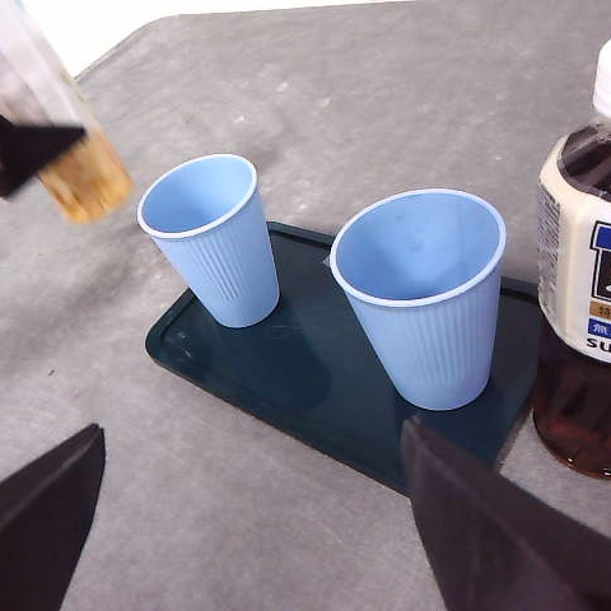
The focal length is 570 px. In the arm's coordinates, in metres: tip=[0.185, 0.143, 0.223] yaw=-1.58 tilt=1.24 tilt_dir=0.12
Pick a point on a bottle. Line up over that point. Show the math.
Bottle: at (83, 172)
Going straight down, the gripper lands: below the picture
Gap right in the picture ≈ -0.145 m
Gap up in the picture ≈ 0.290 m
Picture right, in the arm's axes = (cos(yaw), sin(yaw)) = (cos(-1.58), sin(-1.58)) = (-0.009, -1.000)
Picture up, in the arm's axes = (-sin(yaw), cos(yaw)) = (1.000, -0.009)
Move = gap right × picture right + gap up × picture up = -0.145 × (-0.009, -1.000) + 0.290 × (1.000, -0.009) = (0.291, 0.142) m
Target = tip + move = (0.185, 0.143) + (0.291, 0.142) = (0.476, 0.285) m
Length of the move = √(0.291² + 0.142²) = 0.324 m
Lined up already (within 0.02 m)? 0.324 ≥ 0.02, so no
